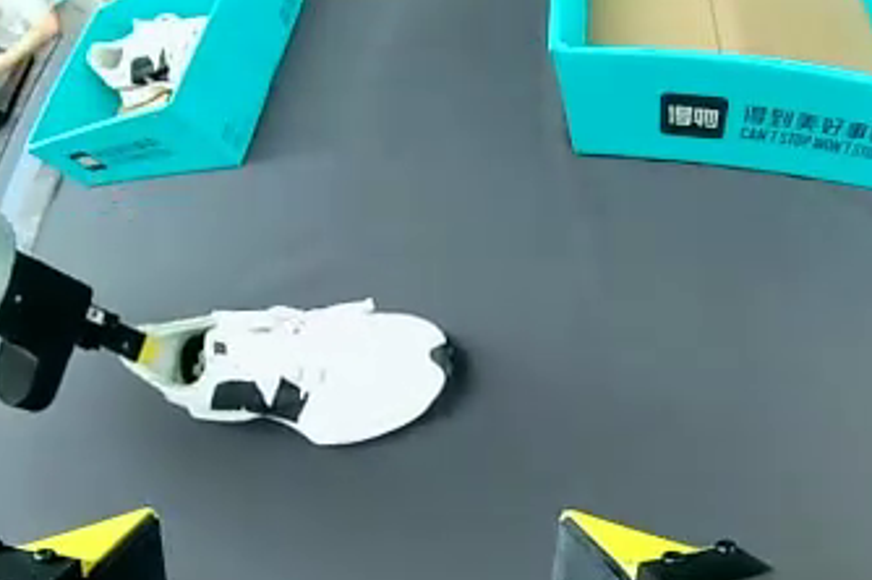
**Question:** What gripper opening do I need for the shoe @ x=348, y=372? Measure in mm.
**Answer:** 107 mm

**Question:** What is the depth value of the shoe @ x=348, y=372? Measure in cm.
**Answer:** 45.4 cm

